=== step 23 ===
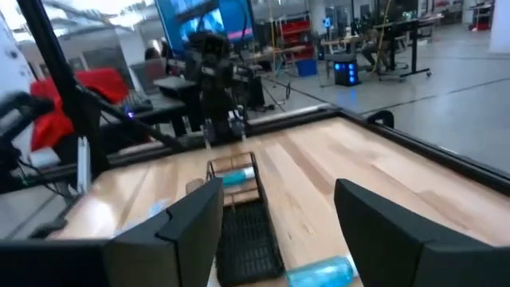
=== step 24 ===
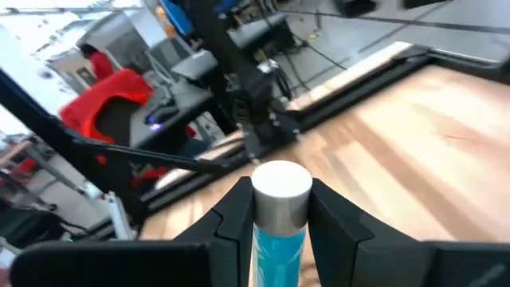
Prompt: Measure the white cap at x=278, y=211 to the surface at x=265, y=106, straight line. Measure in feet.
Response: approx. 1.5 feet

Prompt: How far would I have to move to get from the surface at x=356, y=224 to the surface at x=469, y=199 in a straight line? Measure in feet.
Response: approx. 1.0 feet

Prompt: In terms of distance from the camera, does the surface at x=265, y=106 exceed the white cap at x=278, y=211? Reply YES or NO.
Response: YES

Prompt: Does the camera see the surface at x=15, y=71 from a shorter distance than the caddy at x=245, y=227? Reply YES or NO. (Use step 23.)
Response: NO

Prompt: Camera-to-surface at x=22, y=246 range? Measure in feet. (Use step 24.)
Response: approx. 1.9 feet

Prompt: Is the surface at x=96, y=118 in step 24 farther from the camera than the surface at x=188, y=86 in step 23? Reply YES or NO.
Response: YES

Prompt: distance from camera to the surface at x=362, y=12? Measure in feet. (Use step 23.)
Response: approx. 15.8 feet

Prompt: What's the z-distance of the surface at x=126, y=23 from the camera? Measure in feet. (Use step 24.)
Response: approx. 14.1 feet

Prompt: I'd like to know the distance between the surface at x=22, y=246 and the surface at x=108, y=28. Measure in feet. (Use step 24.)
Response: approx. 15.3 feet

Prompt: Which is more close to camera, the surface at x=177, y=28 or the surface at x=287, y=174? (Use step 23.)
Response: the surface at x=287, y=174

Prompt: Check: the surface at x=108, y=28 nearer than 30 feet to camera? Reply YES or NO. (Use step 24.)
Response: YES

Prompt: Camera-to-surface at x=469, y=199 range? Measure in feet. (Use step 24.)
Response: approx. 1.0 feet

